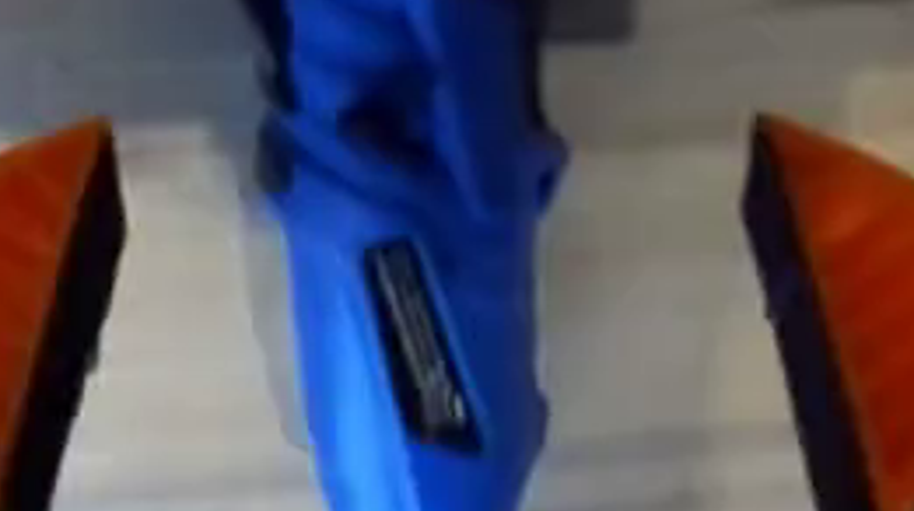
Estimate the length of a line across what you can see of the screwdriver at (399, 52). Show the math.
Actual size: about 4.8 cm
Edge pixels: (257, 64), (540, 41)
Size in pixels = sqrt((540 - 257)^2 + (64 - 41)^2) = 284 px
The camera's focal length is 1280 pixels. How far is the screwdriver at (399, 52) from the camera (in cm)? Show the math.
Distance from the camera = focal length * actual size / size in pixels = 1280 * 4.8 / 284 = 21.6 cm
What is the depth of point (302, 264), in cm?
22.8
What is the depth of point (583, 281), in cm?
28.2
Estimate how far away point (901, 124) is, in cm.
27.4
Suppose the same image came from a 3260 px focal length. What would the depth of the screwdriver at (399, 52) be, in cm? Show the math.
Distance from the camera = focal length * actual size / size in pixels = 3260 * 4.8 / 284 = 55.1 cm
